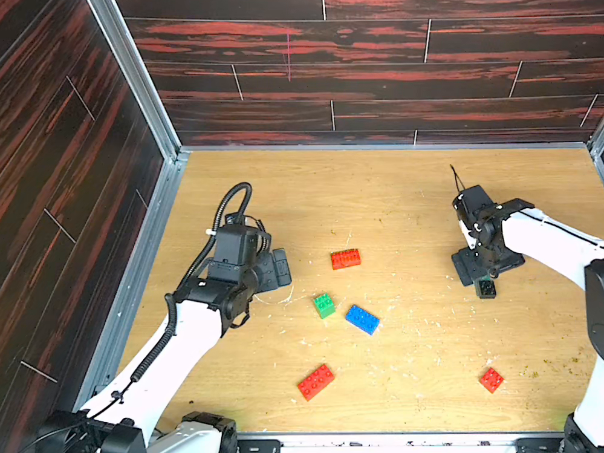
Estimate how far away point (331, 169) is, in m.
1.182
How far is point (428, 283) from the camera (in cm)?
97.3
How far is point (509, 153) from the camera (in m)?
1.211
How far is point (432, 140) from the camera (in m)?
1.241
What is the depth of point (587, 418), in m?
0.639
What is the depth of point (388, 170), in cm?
117.7
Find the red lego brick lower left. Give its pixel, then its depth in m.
(314, 384), 0.822 m
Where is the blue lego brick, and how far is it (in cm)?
(369, 323), 89.4 cm
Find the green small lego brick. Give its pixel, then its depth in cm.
(325, 306), 89.8 cm
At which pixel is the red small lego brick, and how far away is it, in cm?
(490, 379), 82.6 cm
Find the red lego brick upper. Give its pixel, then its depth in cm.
(340, 259), 98.6 cm
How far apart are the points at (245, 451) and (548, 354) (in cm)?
59.4
